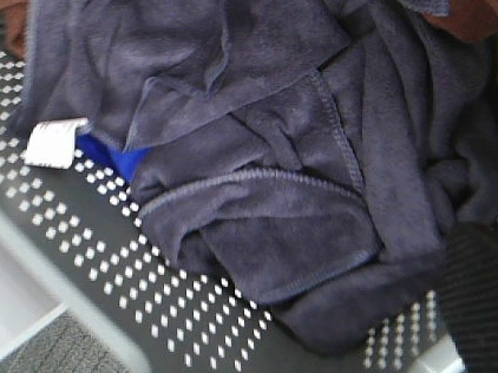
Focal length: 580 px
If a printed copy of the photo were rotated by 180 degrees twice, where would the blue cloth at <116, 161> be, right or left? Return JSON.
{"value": "left"}
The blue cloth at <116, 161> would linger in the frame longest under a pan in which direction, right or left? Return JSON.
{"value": "left"}
